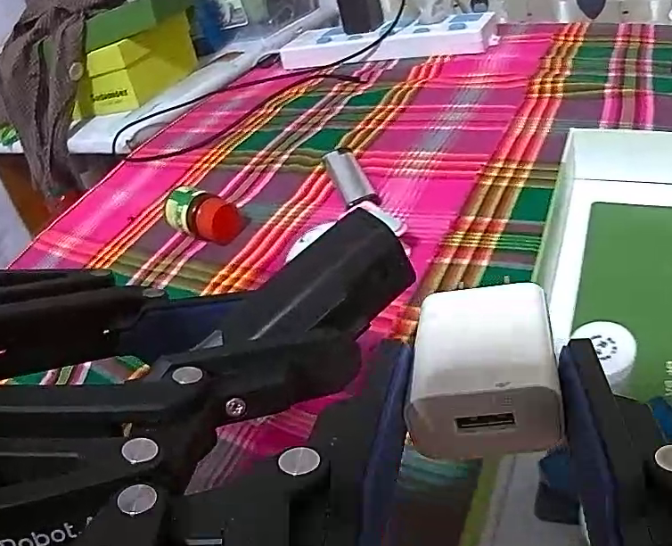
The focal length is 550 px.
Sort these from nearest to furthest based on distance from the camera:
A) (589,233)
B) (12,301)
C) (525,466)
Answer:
1. (12,301)
2. (525,466)
3. (589,233)

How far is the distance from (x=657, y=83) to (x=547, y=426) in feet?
1.325

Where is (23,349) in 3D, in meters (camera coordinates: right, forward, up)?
(-0.092, 0.139, -0.023)

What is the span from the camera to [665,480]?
0.064 meters

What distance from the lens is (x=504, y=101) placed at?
0.418 m

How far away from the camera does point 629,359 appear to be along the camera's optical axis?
18.2 cm

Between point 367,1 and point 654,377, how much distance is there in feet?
1.715

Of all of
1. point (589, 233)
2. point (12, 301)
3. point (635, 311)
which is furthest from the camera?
point (589, 233)

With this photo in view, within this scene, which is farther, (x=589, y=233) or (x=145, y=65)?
(x=145, y=65)

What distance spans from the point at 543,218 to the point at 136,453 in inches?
10.22

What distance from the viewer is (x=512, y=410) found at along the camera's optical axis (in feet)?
0.339

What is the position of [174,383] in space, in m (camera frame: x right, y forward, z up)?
(-0.035, 0.112, -0.023)

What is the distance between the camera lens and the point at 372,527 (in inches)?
3.00

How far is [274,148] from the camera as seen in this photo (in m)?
0.463

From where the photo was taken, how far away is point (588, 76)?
0.420 m

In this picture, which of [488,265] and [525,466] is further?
[488,265]

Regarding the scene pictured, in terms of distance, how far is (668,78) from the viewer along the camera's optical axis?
38.6cm

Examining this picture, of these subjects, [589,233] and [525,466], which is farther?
[589,233]

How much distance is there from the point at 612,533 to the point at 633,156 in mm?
268

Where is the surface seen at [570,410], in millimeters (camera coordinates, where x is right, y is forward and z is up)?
(44, 97, -28)

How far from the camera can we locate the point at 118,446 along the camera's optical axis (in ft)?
0.307

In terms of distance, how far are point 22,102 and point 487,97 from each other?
692mm

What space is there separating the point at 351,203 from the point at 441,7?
1.169 feet
